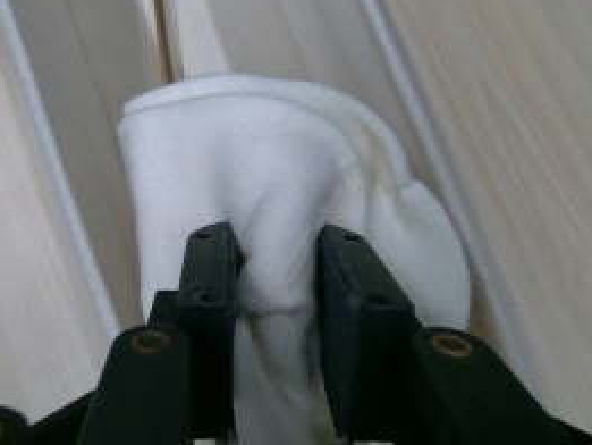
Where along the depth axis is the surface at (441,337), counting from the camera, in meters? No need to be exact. About 0.07 m.
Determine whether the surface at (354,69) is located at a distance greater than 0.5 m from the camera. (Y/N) N
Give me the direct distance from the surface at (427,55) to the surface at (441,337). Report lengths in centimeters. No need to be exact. approx 21 cm
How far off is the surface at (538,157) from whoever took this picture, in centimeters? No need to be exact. About 25 cm.
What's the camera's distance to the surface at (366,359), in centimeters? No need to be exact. About 7 cm from the camera.
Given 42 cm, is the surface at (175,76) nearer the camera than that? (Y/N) Y
